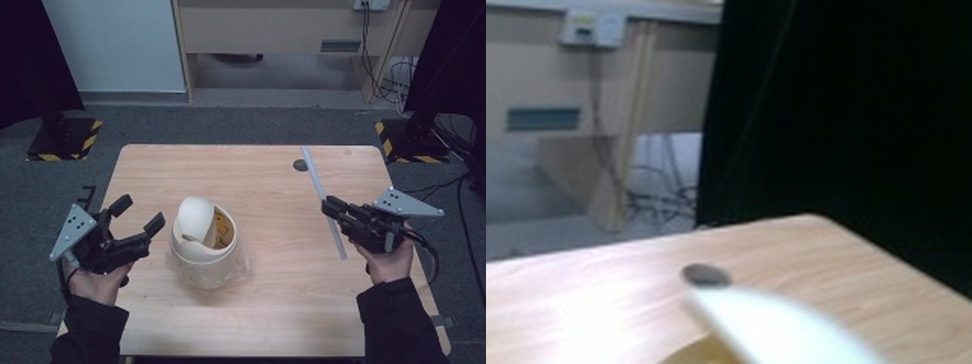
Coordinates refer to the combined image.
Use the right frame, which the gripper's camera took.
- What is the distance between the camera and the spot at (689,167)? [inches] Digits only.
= 90.1
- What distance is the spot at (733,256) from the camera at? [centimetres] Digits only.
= 69.1
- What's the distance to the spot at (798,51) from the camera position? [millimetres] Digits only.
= 1669
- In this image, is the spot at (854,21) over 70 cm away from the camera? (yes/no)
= yes
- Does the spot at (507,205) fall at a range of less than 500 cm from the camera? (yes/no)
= yes
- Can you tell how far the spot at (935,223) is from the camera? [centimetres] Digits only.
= 157.5
